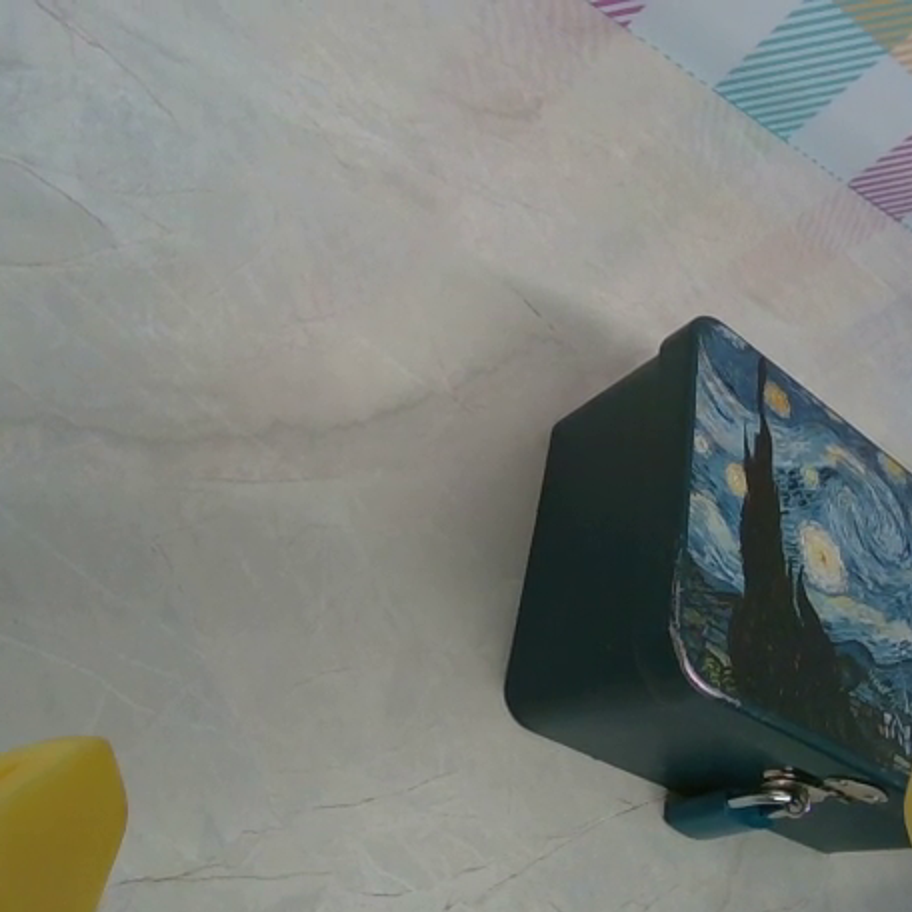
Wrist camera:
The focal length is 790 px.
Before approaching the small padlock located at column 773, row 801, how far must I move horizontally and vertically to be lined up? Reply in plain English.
About 8.1 centimetres to the right and 12.1 centimetres down.
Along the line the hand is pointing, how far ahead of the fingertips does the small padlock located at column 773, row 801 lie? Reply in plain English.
10.4 centimetres along the approach axis.
